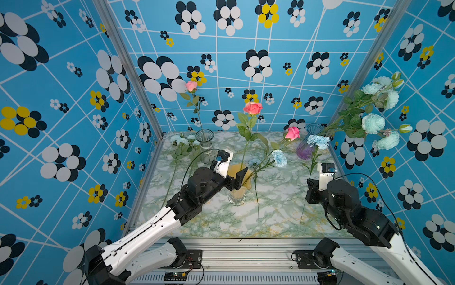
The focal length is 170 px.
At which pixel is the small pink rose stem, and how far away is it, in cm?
(292, 134), 63.0 cm
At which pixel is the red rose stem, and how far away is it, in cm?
(251, 109), 73.7 cm
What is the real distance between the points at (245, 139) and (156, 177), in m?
0.60
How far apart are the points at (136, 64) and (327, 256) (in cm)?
120.2
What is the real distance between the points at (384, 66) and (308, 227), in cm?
82.4
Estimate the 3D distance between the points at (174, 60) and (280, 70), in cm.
55.3
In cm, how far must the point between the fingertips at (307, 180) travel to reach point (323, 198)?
13.2
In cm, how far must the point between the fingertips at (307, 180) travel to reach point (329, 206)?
16.4
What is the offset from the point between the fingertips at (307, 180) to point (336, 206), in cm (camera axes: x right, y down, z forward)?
-0.7, 3.6, -20.0
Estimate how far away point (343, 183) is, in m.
0.48
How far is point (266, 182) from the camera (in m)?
1.00
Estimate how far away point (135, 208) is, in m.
0.95
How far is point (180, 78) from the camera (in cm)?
95.9
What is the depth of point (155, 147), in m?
1.22
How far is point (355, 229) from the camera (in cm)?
44.1
